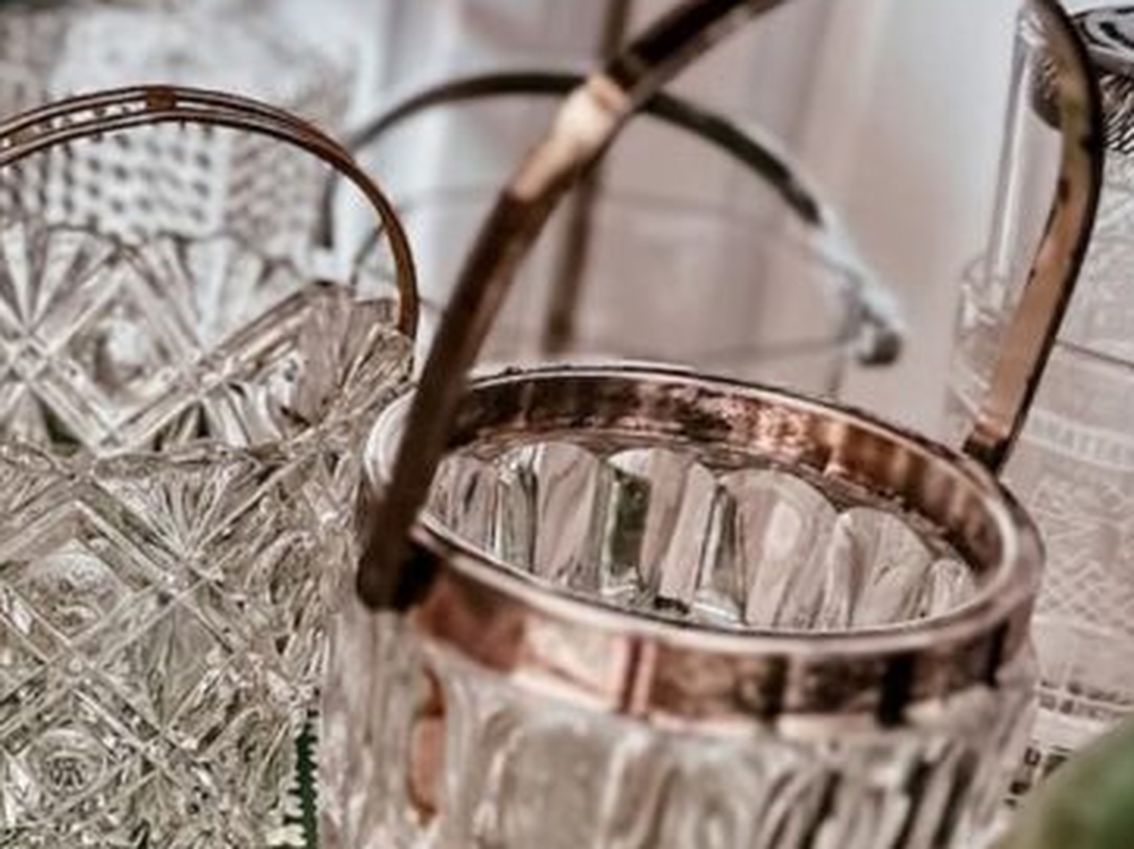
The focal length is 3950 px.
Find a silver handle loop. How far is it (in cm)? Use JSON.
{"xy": [640, 86], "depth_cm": 54.4}
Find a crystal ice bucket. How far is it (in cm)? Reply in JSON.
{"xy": [656, 778], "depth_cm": 57.9}
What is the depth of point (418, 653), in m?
0.59
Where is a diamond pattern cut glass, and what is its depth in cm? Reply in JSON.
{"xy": [89, 549], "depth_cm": 69.4}
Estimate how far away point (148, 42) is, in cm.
97.7
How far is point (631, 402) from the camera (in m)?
0.67
